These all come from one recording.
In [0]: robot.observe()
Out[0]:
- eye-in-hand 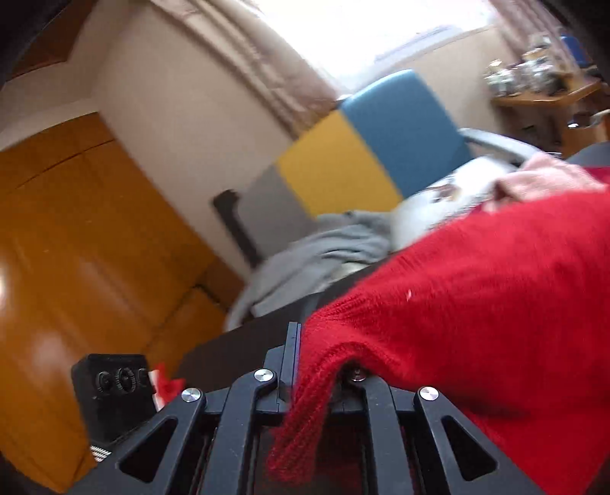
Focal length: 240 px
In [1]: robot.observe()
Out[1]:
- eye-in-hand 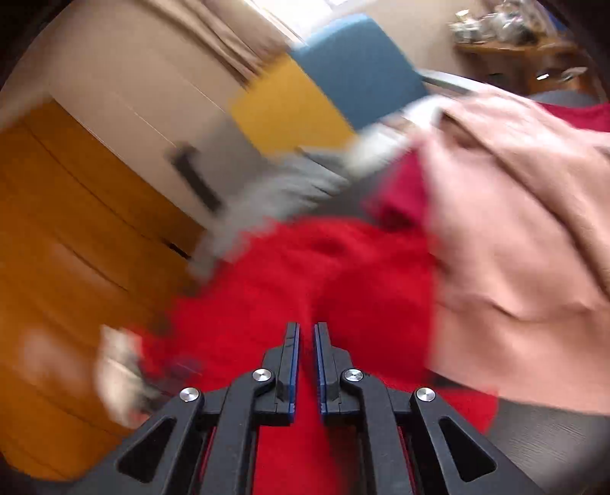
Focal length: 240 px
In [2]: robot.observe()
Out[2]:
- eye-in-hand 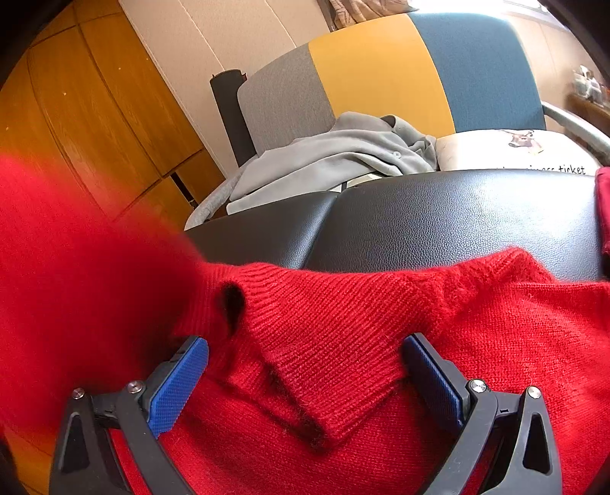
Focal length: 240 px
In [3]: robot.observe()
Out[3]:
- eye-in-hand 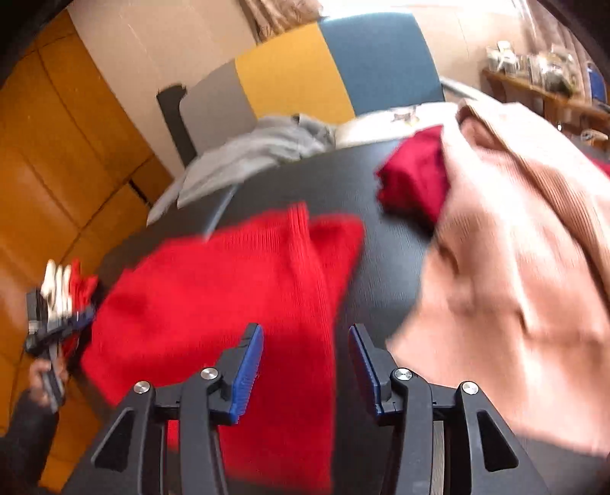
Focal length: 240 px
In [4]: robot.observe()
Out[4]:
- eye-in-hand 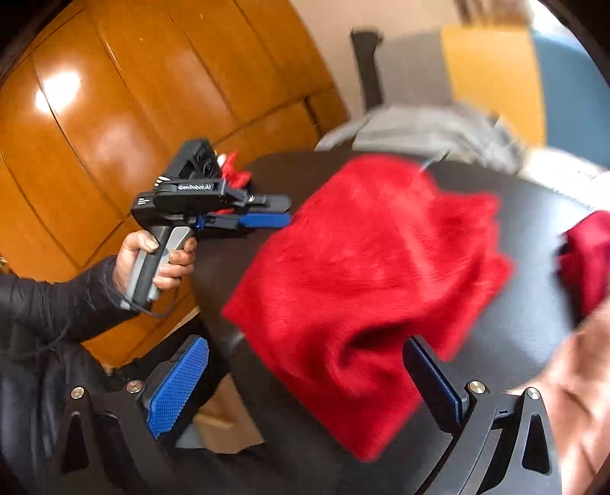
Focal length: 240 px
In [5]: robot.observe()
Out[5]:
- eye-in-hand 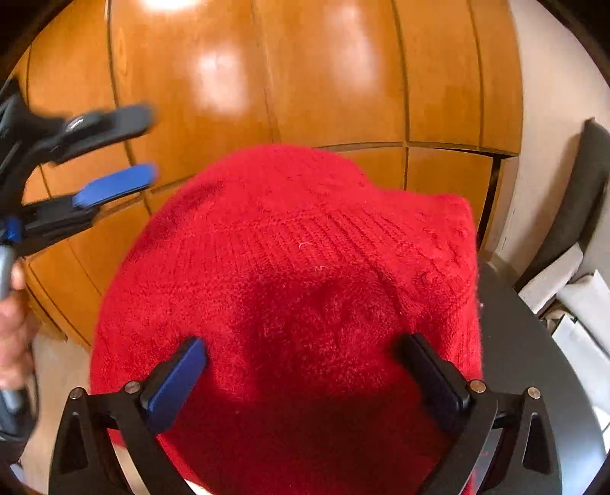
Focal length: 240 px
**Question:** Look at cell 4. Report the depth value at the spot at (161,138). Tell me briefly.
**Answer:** About 84.0 cm from the camera.

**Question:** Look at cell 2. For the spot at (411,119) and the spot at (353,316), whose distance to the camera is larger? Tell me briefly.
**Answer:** The spot at (411,119), it's more distant.

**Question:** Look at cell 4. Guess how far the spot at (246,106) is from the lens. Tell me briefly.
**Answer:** The spot at (246,106) sits about 101.1 cm away.

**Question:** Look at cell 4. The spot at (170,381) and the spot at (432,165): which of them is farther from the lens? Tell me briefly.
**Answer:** The more distant is the spot at (432,165).

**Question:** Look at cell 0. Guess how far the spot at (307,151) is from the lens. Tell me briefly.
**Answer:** 91.3 cm, roughly.

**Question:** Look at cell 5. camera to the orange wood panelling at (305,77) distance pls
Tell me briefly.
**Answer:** Close to 40.5 cm.

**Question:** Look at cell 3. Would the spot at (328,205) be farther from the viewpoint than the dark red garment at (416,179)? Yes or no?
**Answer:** yes

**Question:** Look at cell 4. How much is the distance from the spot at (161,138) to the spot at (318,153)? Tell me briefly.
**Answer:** Best guess: 78.3 cm.

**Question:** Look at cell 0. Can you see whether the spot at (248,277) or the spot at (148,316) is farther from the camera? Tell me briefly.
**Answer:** The spot at (248,277).

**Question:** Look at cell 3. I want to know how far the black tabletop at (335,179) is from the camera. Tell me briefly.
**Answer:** Its depth is about 33.8 cm.

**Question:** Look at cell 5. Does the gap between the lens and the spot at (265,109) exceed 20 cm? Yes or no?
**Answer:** yes

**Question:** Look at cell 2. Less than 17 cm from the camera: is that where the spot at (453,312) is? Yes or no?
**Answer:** yes

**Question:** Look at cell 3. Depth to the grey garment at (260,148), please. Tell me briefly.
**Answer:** Roughly 70.5 cm from the viewpoint.

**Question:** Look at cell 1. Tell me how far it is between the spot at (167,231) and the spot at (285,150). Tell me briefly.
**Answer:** They're about 93.5 cm apart.

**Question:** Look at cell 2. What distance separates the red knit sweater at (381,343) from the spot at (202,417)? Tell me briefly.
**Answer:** It comes to 10.3 cm.

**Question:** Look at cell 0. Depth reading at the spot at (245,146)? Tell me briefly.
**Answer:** Somewhere near 116.1 cm.

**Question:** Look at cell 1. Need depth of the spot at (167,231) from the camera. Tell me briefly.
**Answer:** Maybe 133.2 cm.

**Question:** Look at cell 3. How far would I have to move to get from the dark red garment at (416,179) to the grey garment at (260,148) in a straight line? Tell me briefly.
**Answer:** About 63.0 cm.

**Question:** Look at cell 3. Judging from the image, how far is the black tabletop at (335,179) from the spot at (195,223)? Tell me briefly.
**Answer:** It's about 29.9 cm.

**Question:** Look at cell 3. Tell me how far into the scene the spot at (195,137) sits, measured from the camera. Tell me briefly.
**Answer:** 93.6 cm from the camera.

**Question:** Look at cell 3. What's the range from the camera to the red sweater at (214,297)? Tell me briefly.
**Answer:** Somewhere near 20.8 cm.

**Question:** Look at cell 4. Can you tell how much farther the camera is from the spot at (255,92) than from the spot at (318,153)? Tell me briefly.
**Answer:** Just about 32.4 cm.

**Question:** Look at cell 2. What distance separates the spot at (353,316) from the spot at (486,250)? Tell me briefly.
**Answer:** 12.2 cm

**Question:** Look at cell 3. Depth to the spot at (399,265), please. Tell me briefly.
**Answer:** I'd estimate 20.5 cm.

